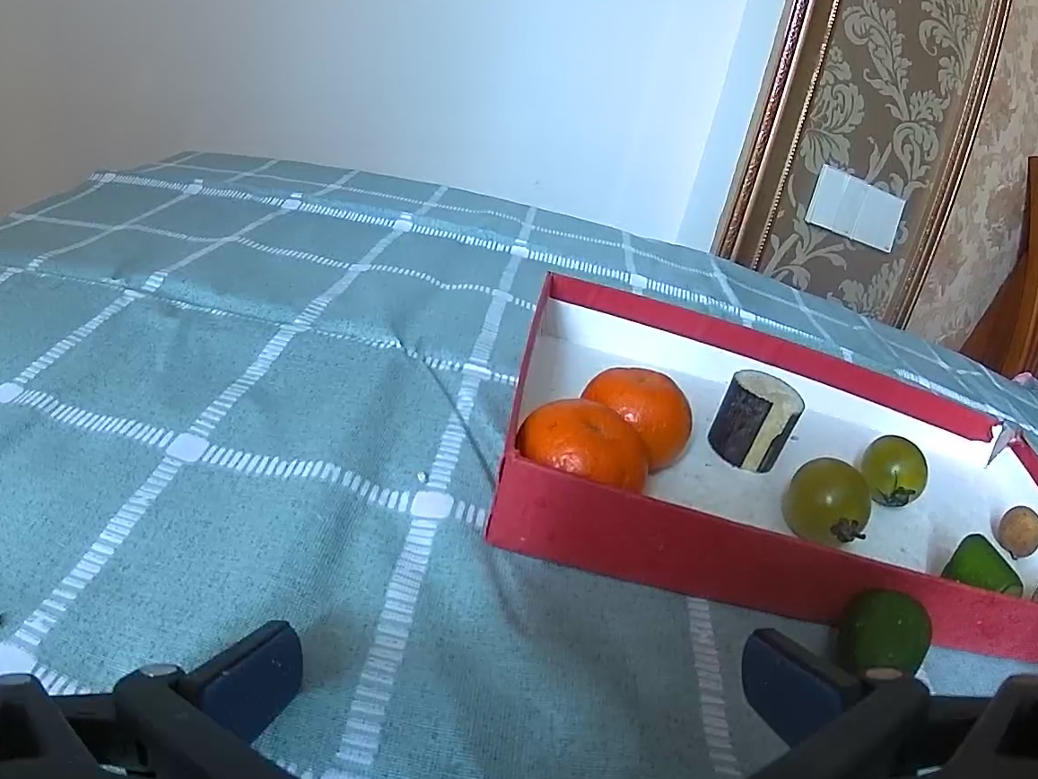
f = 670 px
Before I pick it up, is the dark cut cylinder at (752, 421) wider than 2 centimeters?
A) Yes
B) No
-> A
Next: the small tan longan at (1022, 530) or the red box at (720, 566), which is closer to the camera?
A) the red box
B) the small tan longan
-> A
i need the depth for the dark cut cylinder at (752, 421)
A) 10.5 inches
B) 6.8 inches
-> A
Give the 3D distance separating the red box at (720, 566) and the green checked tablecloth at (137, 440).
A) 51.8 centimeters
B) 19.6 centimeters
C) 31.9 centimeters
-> B
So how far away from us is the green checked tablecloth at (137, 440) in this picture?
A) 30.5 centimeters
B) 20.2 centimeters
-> B
